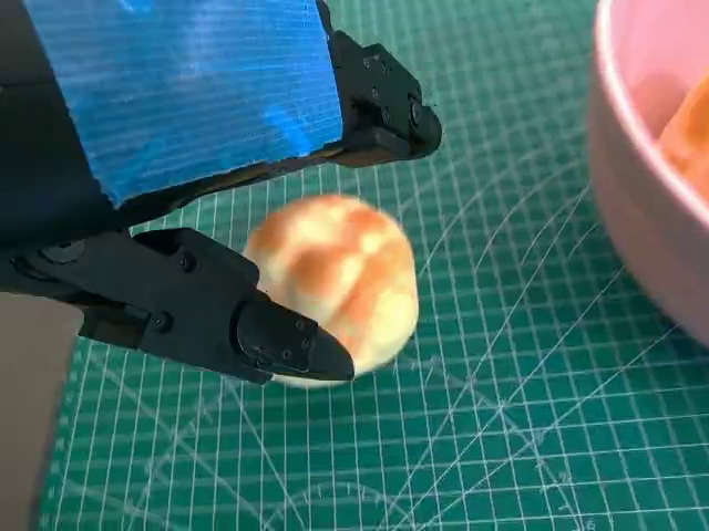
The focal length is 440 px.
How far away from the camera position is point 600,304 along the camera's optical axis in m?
0.182

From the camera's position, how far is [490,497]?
15.8 centimetres

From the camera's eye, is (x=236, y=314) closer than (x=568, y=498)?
Yes

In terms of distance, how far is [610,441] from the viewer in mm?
160

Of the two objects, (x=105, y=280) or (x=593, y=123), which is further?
(x=593, y=123)

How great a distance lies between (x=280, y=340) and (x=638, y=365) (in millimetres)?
147

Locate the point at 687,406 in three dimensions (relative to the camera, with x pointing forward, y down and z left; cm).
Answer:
(16.1, 5.2, -12.5)

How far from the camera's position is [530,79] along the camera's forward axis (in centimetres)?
24.0

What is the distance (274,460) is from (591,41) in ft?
0.910

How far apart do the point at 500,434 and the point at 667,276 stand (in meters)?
0.084

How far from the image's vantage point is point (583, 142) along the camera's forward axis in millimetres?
218

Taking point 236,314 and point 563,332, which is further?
point 563,332

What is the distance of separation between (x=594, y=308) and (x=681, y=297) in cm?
6.7

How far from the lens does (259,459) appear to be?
0.576 feet

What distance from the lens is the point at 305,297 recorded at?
15.0cm

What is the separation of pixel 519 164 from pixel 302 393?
0.153 m

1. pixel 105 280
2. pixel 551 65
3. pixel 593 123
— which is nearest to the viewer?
pixel 105 280

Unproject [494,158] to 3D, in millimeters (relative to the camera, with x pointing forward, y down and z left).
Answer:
(221, -56, -72)

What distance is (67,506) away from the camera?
17.9 cm

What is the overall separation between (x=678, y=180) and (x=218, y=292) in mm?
102

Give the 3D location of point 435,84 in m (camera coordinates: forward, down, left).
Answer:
(0.249, -0.106, -0.048)

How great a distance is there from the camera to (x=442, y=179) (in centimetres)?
22.1

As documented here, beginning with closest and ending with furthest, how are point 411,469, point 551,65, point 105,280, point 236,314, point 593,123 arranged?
point 105,280 < point 236,314 < point 593,123 < point 411,469 < point 551,65
